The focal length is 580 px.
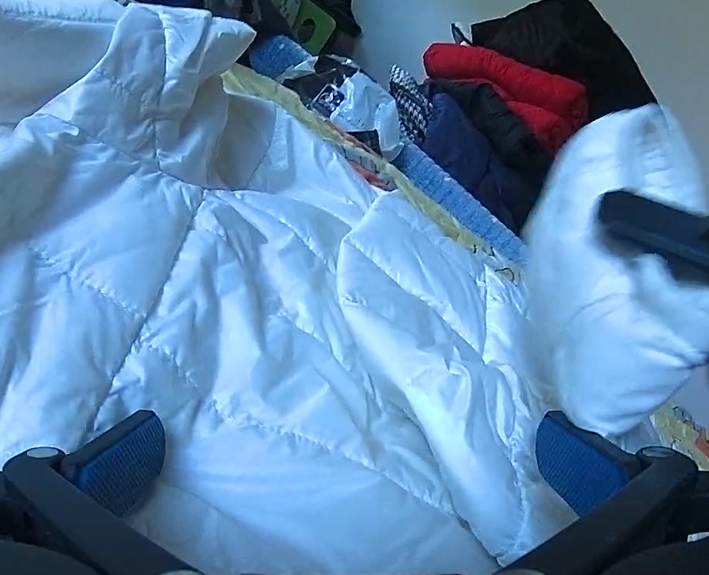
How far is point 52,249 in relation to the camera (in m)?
0.154

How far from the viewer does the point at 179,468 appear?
13.5 centimetres

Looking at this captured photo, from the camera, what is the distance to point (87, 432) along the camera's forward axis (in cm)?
12.3

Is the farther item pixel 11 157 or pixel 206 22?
pixel 206 22

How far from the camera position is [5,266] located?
0.446 feet

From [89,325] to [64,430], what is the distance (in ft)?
0.126

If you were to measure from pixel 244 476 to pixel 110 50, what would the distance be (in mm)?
155

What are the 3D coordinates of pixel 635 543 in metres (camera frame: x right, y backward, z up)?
(0.041, -0.072, -0.037)

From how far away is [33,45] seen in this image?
0.550 ft

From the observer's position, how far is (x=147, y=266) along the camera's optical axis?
179 mm

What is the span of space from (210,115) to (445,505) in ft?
0.596

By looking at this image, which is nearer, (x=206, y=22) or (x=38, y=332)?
(x=38, y=332)

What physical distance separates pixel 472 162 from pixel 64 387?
4.720 ft

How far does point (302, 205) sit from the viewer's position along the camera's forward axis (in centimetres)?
30.1

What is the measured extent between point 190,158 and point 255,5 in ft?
1.590

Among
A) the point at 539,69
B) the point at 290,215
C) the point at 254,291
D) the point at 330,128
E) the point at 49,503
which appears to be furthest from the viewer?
the point at 539,69

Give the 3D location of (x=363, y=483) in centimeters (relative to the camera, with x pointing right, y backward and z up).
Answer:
(0.3, -16.9, -6.0)

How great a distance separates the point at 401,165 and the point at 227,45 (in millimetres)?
598

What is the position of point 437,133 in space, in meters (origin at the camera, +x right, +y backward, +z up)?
(0.219, -1.487, 0.407)

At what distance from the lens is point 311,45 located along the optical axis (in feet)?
7.082

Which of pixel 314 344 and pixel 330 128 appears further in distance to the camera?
pixel 330 128

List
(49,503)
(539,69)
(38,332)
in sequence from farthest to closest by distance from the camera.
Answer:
(539,69)
(38,332)
(49,503)

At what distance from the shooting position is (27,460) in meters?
0.085
